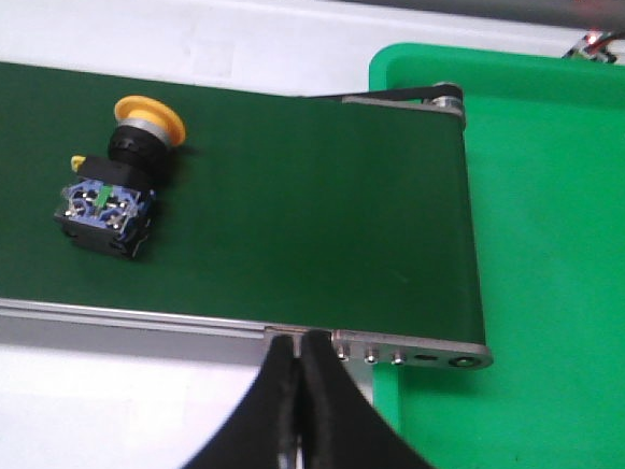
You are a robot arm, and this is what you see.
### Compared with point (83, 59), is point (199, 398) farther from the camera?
nope

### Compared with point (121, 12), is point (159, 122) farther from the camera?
nope

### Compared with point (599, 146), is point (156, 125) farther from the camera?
nope

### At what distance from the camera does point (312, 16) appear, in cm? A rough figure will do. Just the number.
47

